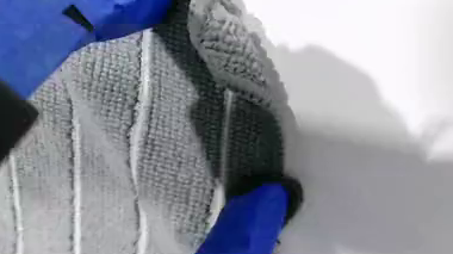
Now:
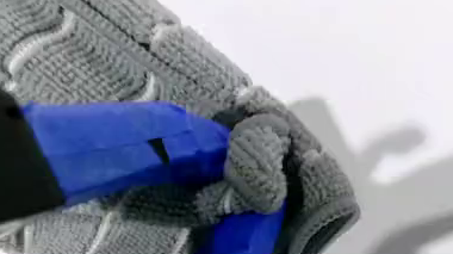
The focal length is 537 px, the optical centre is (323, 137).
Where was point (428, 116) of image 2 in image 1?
out of view
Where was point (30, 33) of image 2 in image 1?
out of view
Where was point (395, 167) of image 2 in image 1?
out of view
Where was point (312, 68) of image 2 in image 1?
out of view
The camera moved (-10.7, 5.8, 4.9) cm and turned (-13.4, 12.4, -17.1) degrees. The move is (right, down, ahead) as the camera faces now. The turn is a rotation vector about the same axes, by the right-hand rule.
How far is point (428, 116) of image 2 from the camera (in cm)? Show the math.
Match in image 1: out of view, so can't triangulate
Depth by eye ≈ 13.3 cm
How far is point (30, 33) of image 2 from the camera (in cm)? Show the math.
Match in image 1: out of view, so can't triangulate
Depth by eye ≈ 12.4 cm
